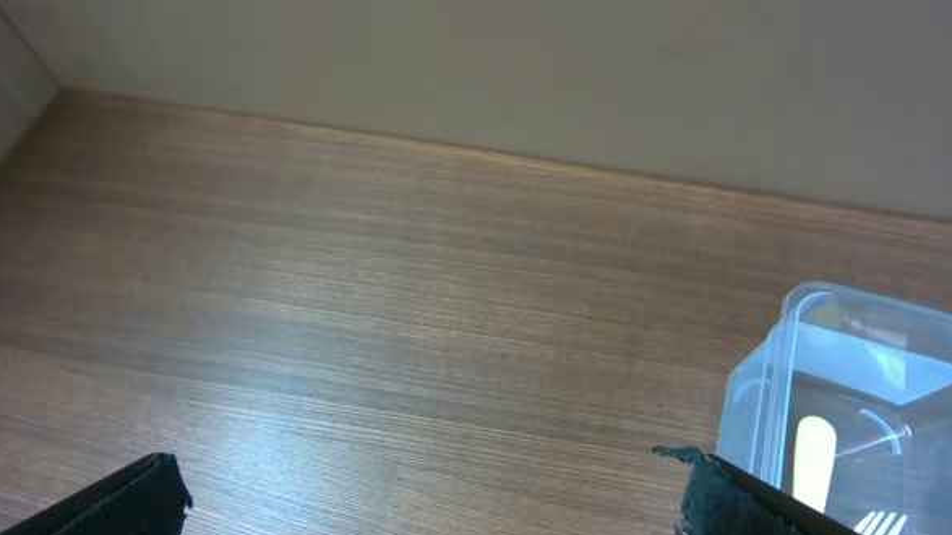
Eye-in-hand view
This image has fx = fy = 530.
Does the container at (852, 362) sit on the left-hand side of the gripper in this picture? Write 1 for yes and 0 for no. 0
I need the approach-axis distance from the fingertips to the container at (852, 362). Estimated 20.2 cm.
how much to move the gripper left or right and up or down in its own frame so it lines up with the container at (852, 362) It's 25.9 cm to the right and 10.9 cm down in the gripper's frame.
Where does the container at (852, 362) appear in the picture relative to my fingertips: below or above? In the picture, the container at (852, 362) is above the fingertips.
